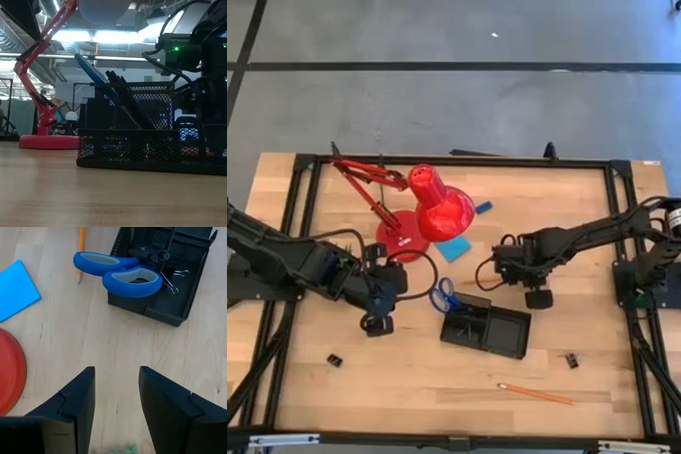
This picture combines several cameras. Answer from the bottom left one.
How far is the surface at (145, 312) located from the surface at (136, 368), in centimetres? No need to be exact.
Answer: 8 cm
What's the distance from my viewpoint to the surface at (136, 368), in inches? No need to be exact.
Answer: 11 in
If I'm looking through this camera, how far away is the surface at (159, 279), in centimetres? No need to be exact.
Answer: 18 cm
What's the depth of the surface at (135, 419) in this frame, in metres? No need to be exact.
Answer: 0.27 m
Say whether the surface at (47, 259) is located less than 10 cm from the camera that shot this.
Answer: no
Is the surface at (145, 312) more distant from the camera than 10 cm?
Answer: yes
